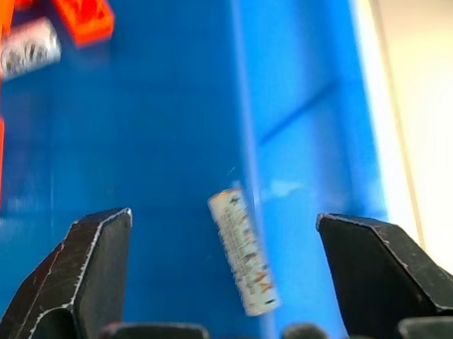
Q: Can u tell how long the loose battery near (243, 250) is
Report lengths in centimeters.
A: 5.0
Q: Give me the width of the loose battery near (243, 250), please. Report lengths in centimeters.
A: 1.3
